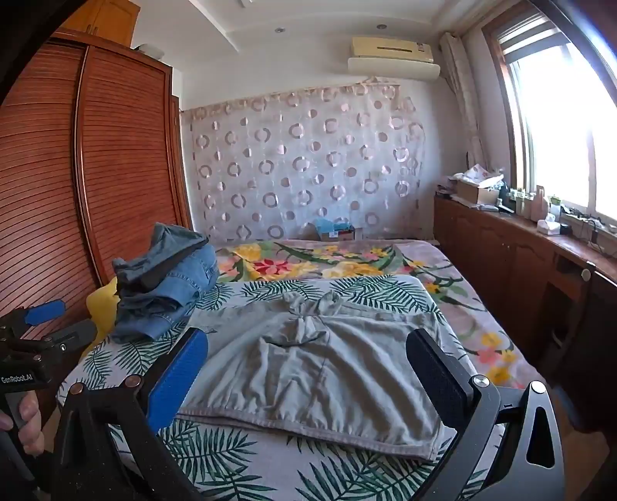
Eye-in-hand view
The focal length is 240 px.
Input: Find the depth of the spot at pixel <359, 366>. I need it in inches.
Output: 9.0 in, roughly.
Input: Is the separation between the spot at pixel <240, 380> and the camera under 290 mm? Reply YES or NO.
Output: YES
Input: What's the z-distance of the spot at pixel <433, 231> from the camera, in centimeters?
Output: I'd estimate 201.8 cm.
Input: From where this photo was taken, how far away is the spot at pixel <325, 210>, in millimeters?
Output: Roughly 2109 mm.
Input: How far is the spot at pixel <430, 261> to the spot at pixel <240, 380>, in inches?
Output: I'd say 44.9 in.
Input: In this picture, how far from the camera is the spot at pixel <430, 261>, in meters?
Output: That's 1.114 m.
